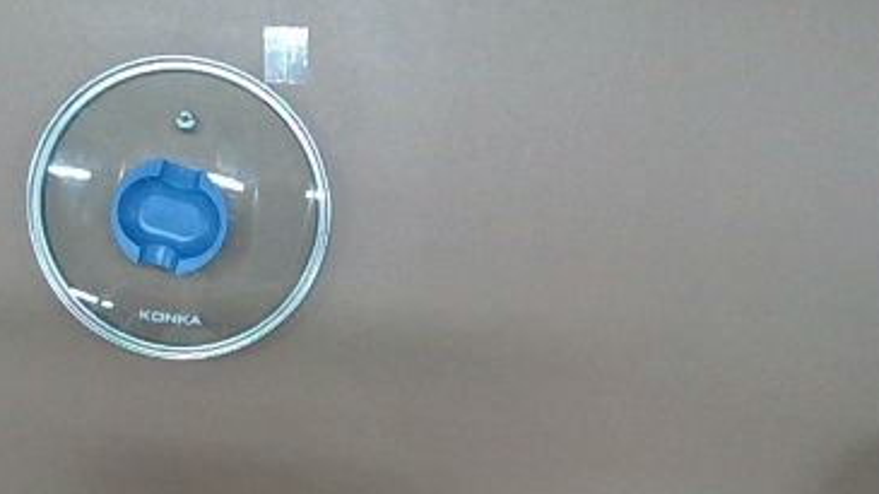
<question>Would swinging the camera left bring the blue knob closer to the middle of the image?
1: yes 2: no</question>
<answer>1</answer>
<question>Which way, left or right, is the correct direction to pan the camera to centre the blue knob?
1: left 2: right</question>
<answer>1</answer>
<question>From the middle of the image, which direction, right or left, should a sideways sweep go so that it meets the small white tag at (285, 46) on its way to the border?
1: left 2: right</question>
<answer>1</answer>
